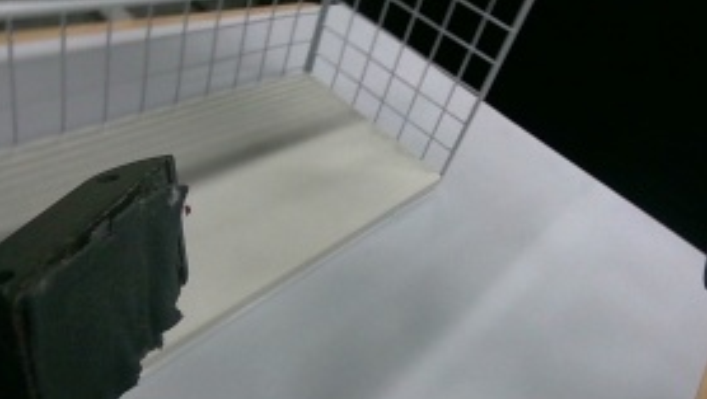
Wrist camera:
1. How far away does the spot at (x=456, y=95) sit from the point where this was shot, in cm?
roughly 56.8 cm
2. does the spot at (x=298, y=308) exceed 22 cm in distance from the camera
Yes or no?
yes
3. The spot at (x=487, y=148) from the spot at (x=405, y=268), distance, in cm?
roughly 19.1 cm
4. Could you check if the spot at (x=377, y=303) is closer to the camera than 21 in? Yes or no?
yes
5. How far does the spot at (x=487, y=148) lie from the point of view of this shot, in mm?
roughly 505 mm
